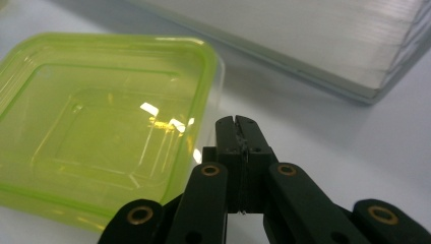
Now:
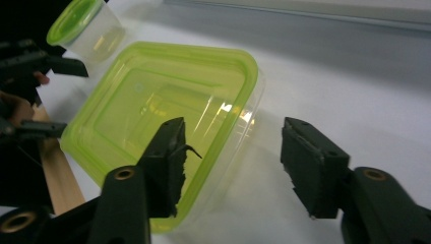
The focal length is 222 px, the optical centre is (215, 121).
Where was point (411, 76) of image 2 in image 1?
[246, 90]
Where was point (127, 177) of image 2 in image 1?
on the gripper
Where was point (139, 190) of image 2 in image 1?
on the gripper
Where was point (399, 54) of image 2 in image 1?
[243, 73]
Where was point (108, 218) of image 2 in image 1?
on the gripper
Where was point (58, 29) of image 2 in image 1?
out of view
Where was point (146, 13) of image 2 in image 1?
out of view
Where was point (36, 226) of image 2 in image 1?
on the gripper
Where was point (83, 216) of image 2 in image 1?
on the gripper
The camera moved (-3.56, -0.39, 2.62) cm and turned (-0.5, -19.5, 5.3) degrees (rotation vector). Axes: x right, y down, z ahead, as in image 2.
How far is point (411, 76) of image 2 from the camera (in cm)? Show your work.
In image 1: (246, 90)
Lens distortion: small
With the camera's turn undone = (246, 90) rotated by (0.5, 19.5, -5.3) degrees = (327, 78)
Shift in x = 327 − 411 = -84 px
Pixels from centre = 327 − 215 = 112 px
Depth = (focal length × move right − pixels from centre × move ahead) / shift = (222 × (-3.56) − 112 × 2.62) / (-84) = (-790.32 − 293.44) / (-84) = -1083.76 / (-84) = 12.9 cm
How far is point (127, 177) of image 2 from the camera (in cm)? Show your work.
In image 1: it moves with the camera, so can't triangulate
Depth by eye ≈ 6.7 cm
